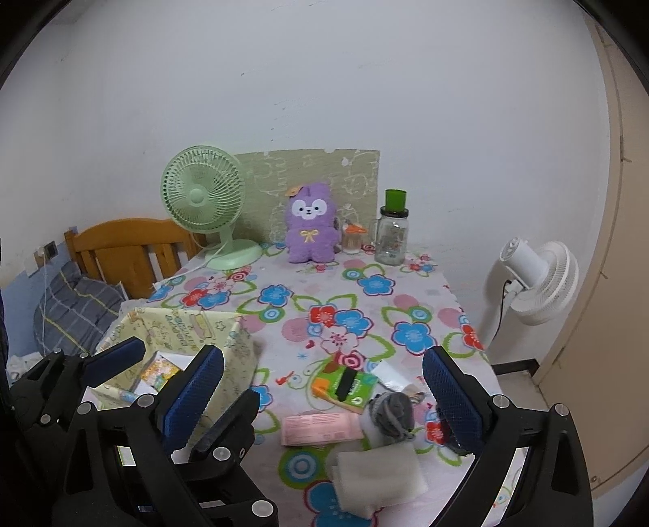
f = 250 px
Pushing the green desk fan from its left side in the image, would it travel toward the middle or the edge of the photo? the middle
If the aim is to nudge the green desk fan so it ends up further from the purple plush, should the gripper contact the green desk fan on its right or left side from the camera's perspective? right
